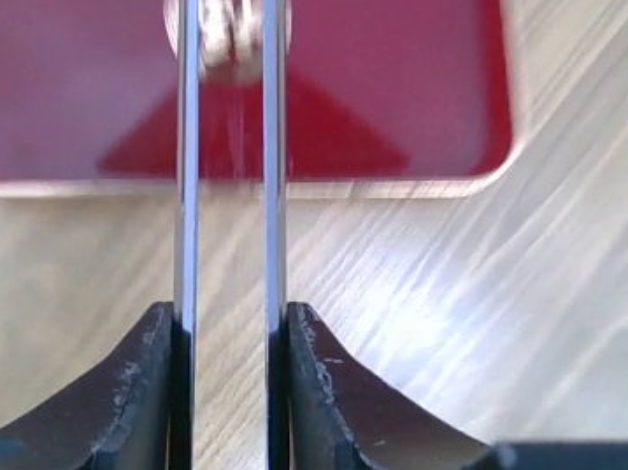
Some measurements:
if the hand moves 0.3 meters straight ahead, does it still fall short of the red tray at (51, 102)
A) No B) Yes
A
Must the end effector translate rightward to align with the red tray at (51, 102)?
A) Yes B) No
B
